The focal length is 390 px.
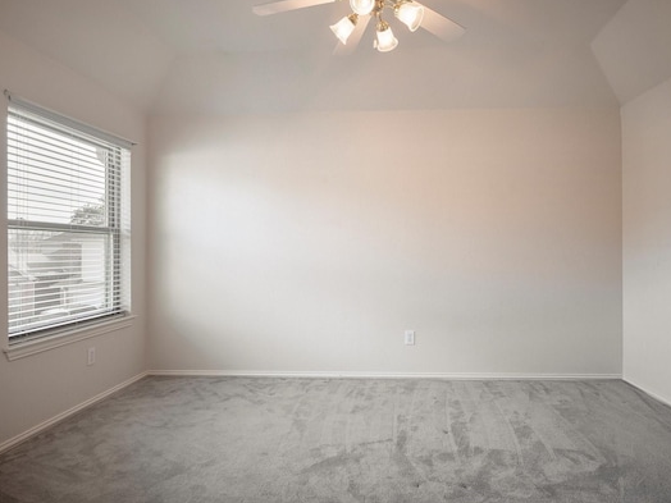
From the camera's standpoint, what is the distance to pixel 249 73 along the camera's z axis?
3285mm

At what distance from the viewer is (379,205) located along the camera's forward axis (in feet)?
11.4

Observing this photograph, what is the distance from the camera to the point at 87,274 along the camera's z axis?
306cm

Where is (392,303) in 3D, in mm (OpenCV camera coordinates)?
(518, 468, 3480)

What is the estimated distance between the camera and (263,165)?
3.58m

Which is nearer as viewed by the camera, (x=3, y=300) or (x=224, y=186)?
(x=3, y=300)

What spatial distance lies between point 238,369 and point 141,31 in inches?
109

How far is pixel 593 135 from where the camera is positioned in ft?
10.7

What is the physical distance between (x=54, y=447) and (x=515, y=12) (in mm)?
3910

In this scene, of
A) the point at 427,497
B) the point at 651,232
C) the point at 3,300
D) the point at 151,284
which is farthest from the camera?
the point at 151,284

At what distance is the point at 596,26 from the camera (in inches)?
103

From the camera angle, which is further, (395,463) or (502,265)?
(502,265)

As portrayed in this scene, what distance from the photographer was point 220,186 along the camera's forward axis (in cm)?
362

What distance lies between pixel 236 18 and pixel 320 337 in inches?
101

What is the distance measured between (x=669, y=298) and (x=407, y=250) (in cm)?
198

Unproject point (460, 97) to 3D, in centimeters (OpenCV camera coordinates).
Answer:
(108, -133, 330)

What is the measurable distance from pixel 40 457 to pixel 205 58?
2.93 metres

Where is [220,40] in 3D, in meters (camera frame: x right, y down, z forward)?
(-0.86, -1.60, 3.00)

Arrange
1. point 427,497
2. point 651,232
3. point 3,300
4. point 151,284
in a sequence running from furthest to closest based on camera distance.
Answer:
point 151,284 → point 651,232 → point 3,300 → point 427,497

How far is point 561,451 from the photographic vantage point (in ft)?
7.04

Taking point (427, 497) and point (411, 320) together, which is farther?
point (411, 320)

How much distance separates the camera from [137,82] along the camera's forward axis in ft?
10.7

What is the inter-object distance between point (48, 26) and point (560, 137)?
381 centimetres
